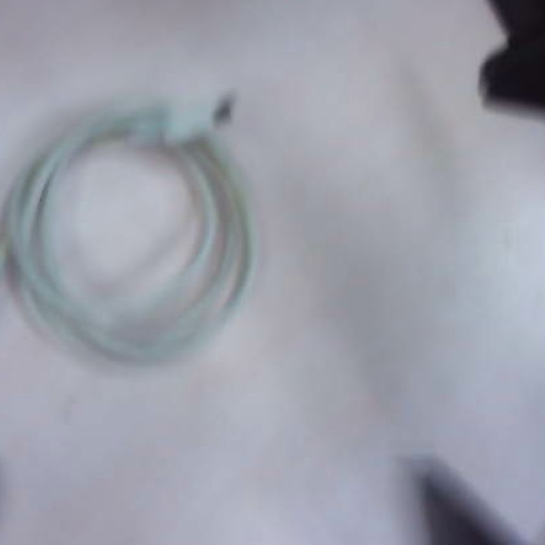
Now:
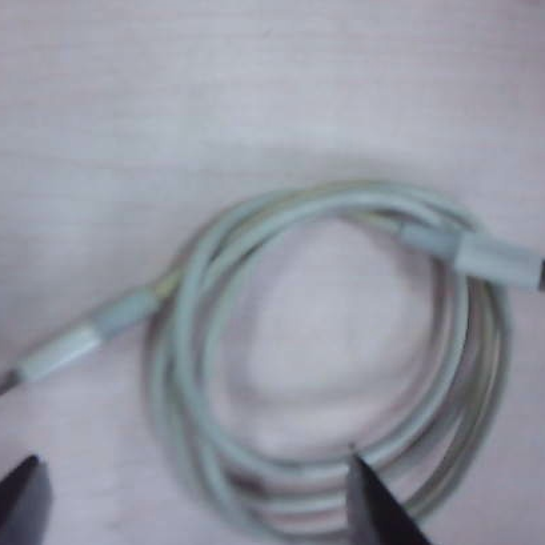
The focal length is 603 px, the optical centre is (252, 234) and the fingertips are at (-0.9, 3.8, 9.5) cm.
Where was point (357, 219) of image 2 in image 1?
[99, 151]
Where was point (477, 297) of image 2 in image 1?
[198, 157]
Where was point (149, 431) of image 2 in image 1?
[44, 341]
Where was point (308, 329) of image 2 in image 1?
[114, 231]
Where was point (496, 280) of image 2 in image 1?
[190, 135]
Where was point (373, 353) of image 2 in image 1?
[161, 222]
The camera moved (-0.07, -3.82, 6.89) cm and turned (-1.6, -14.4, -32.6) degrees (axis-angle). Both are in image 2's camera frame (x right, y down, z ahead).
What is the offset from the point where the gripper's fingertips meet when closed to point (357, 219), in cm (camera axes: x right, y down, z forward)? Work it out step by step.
In image 1: (99, 151)
Lens distortion: small
Corrected for the turn = (99, 151) rotated by (1.6, 14.4, 32.6) degrees = (317, 110)
Shift in y = 110 - 219 = -109 px
Pixels from centre = 110 - 234 = -124 px
Depth = (focal length * move down - pixels from centre * move ahead) / shift = (603 * (-3.82) - (-124) * 6.89) / (-109) = (-2303.46 - (-854.36)) / (-109) = -1449.1 / (-109) = 13.3 cm
Right of the camera = (x - centre x) * depth / focal length = (357 - 252) * 13.3 / 603 = 2.3 cm
Down from the camera = (y - centre y) * depth / focal length = (219 - 234) * 13.3 / 603 = -0.3 cm
From the fingertips = (right, down, depth) - fingertips = (2.3, -0.3, 13.3) - (-0.9, 3.8, 9.5) = (3.2, -4.1, 3.8) cm
Is that point where the fingertips would close? no
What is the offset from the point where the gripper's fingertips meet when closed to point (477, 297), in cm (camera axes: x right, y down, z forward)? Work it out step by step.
In image 1: (198, 157)
Lens distortion: small
Corrected for the turn = (198, 157) rotated by (1.6, 14.4, 32.6) degrees = (399, 165)
Shift in y = 165 - 297 = -132 px
Pixels from centre = 165 - 234 = -69 px
Depth = (focal length * move down - pixels from centre * move ahead) / shift = (603 * (-3.82) - (-69) * 6.89) / (-132) = (-2303.46 - (-475.41)) / (-132) = -1828.05 / (-132) = 13.8 cm
Right of the camera = (x - centre x) * depth / focal length = (477 - 252) * 13.8 / 603 = 5.1 cm
Down from the camera = (y - centre y) * depth / focal length = (297 - 234) * 13.8 / 603 = 1.4 cm
From the fingertips = (right, down, depth) - fingertips = (5.1, 1.4, 13.8) - (-0.9, 3.8, 9.5) = (6.0, -2.4, 4.3) cm
Is that point where the fingertips would close? no
